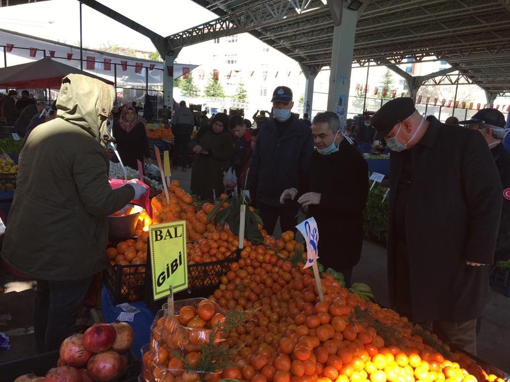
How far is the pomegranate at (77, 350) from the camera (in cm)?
142.4
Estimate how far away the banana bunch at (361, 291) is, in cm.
221.9
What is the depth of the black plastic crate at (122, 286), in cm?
201.6
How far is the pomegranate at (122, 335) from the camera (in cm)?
150.8
